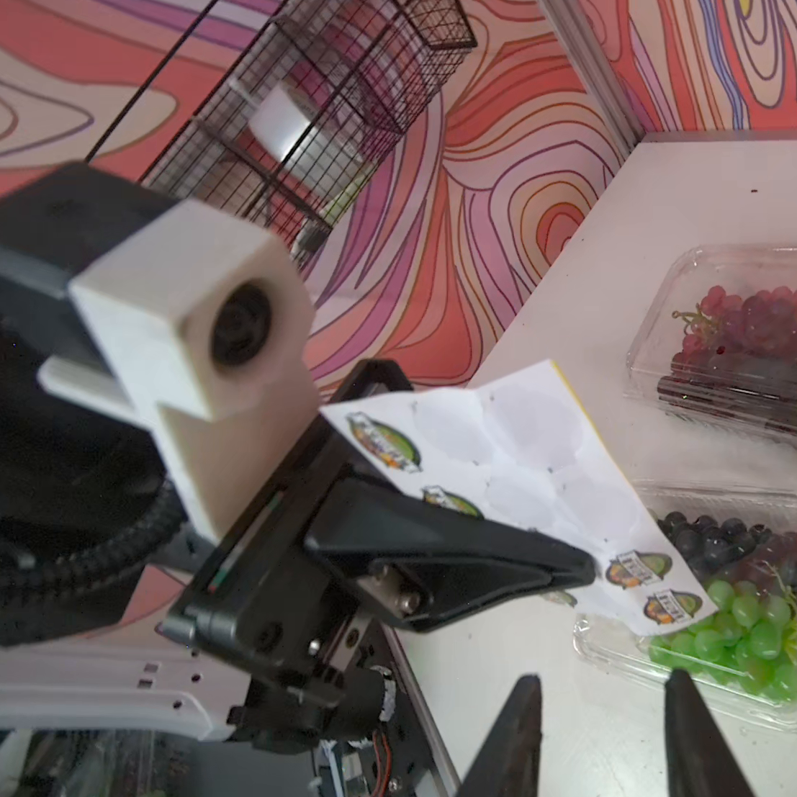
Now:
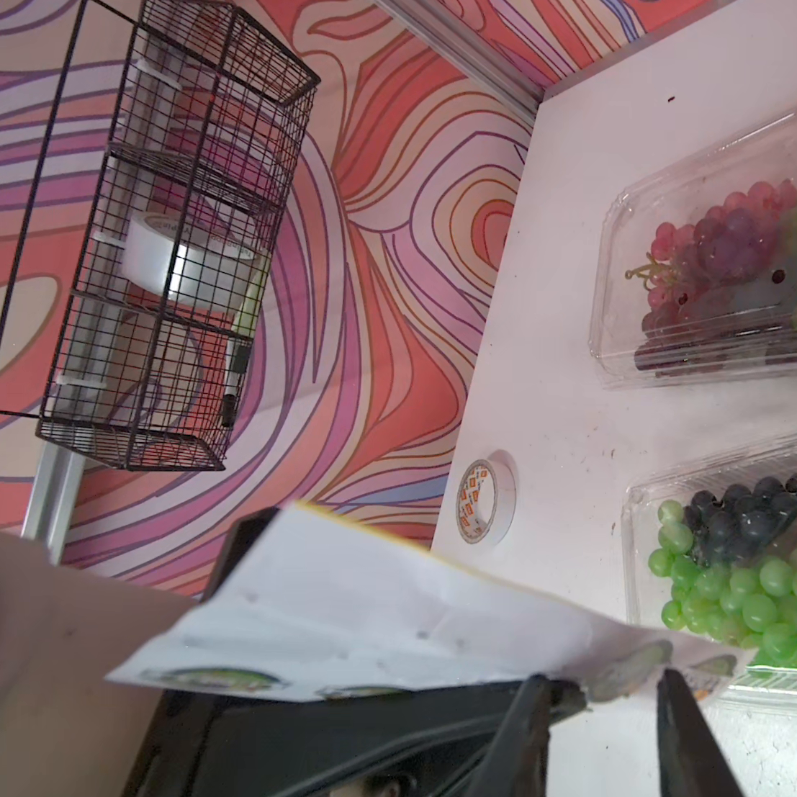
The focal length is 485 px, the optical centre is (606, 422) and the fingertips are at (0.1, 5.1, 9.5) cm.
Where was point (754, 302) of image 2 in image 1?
[775, 375]
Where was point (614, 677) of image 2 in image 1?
[628, 567]
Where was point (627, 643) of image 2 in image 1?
[652, 544]
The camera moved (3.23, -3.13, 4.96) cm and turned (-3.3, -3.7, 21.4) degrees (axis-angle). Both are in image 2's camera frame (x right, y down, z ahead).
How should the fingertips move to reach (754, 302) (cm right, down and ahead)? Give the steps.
In image 1: (775, 375)
Lens distortion: small
Without the rotation = (775, 375) rotated by (3.3, 3.7, -21.4) degrees = (777, 279)
Disparity in x = 777 − 754 = 23 px
Pixels from centre = 777 − 606 = 171 px
Depth = (focal length × move right − pixels from centre × move ahead) ÷ disparity = (485 × 3.23 − 171 × 4.96) ÷ 23 = (1566.55 − 848.16) ÷ 23 = 718.39 ÷ 23 = 31.2 cm
Right of the camera ≈ 9.6 cm
Down from the camera ≈ -7.3 cm
From the fingertips = (right, down, depth) − fingertips = (9.6, -7.3, 31.2) − (0.1, 5.1, 9.5) = (9.5, -12.4, 21.7) cm
Is that point where the fingertips would close? no
